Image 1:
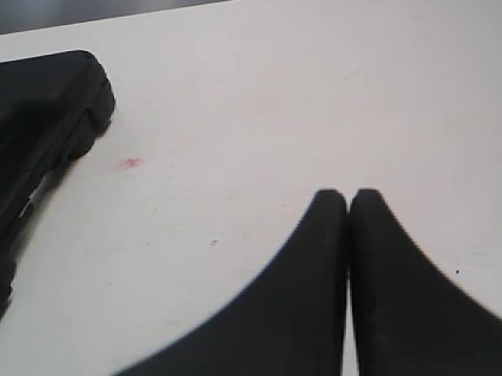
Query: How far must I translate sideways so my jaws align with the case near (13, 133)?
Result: 24.3cm to the left.
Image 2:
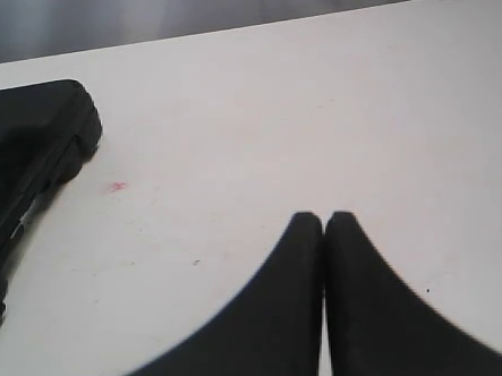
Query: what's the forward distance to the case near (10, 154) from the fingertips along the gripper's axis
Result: Roughly 31.6cm.
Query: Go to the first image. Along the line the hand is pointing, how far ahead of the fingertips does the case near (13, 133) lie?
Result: Roughly 31.0cm.
